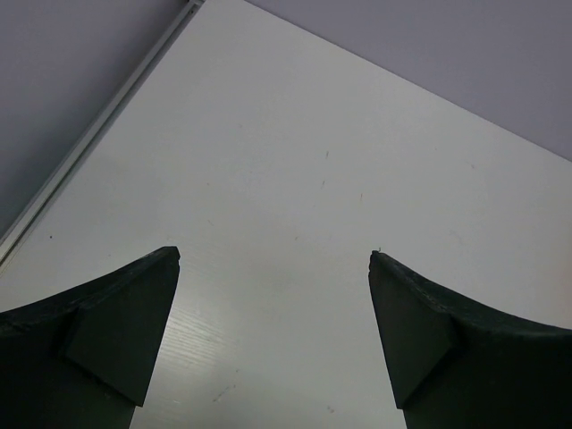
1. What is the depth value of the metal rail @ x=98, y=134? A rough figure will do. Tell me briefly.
About 46 cm from the camera.
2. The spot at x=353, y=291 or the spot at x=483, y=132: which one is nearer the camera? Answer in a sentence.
The spot at x=353, y=291 is closer.
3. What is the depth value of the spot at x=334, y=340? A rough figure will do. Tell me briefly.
Close to 44 cm.
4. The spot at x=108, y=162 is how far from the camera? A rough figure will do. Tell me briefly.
45 cm.
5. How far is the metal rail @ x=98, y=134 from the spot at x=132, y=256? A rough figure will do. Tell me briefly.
About 18 cm apart.
